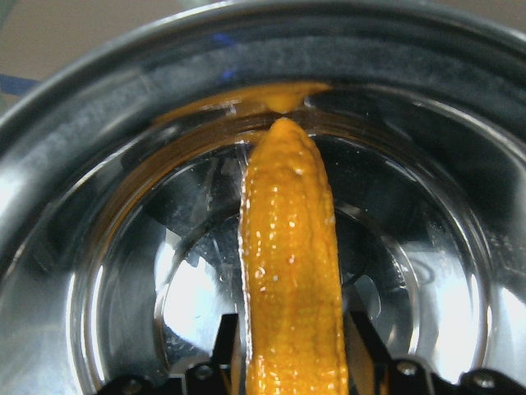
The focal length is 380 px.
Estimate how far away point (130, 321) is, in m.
0.195
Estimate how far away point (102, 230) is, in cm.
17.8
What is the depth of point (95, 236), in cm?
17.6
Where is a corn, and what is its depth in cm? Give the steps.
Pixel: (288, 234)
Opposite edges: (242, 259), (336, 255)
Size in the image = √((336 − 242)² + (259 − 255)²) = 94 px
Physical size ≈ 3.9 cm
Distance = focal length × physical size / size in the image = 380 × 3.9 / 94 = 15.8 cm
